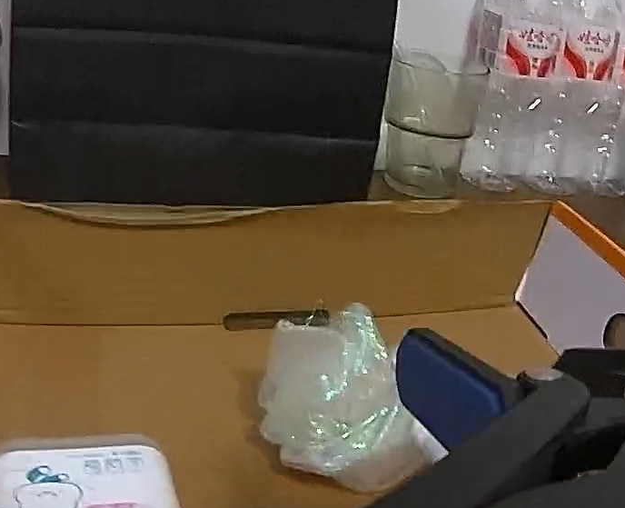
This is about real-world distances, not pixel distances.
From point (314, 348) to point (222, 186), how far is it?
0.752 ft

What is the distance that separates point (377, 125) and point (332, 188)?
0.180 ft

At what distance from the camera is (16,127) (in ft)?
1.37

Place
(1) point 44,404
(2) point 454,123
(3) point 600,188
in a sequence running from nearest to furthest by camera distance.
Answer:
(1) point 44,404 < (2) point 454,123 < (3) point 600,188

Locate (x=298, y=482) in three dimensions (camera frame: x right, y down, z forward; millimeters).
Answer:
(-3, 95, 273)

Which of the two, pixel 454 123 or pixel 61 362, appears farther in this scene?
pixel 454 123

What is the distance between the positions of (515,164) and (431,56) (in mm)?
125

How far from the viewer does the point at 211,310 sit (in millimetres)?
357

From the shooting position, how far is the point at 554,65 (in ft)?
1.77

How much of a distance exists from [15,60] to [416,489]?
16.20 inches

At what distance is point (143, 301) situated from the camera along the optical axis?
343 millimetres

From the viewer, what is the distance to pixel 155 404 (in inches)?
11.85

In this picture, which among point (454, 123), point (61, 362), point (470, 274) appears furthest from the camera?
point (454, 123)

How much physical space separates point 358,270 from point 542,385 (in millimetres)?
268

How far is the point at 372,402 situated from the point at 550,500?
0.19 metres

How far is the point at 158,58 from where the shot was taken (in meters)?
0.42

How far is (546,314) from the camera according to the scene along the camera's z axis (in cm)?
38.9

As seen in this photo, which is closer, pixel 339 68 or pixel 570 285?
pixel 570 285

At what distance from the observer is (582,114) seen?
57.6 centimetres

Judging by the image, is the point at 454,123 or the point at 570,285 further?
the point at 454,123

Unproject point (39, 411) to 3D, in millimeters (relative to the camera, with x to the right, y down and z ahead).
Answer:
(-119, 73, 281)

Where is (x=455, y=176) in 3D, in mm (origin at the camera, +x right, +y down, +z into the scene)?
(123, -63, 570)

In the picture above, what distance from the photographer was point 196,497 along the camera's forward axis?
0.26 meters
